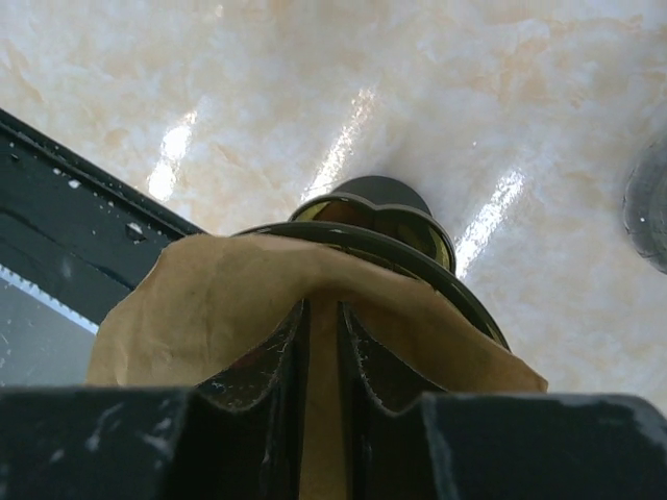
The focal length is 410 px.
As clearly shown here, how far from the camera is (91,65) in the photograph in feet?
1.019

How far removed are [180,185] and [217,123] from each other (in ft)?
0.195

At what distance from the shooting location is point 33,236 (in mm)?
358

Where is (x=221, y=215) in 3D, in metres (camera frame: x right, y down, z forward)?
(-0.089, -0.031, 0.326)

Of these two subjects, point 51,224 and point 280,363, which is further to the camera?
point 51,224

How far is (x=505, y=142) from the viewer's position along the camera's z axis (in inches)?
10.73

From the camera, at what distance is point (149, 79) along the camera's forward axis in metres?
0.306

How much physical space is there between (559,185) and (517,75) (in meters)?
0.078

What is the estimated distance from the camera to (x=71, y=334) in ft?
1.257

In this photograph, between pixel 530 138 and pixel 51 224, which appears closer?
pixel 530 138

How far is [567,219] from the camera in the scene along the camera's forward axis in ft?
0.916

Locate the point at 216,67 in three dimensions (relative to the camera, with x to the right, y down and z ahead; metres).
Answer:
(-0.085, -0.135, 0.294)

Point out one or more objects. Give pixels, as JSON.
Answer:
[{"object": "filter", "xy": [208, 297]}]

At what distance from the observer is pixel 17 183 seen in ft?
1.146

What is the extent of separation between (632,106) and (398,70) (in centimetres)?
14.8

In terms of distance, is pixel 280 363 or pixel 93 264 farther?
pixel 93 264

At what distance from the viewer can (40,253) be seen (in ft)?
1.186

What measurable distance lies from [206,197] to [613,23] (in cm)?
29.6
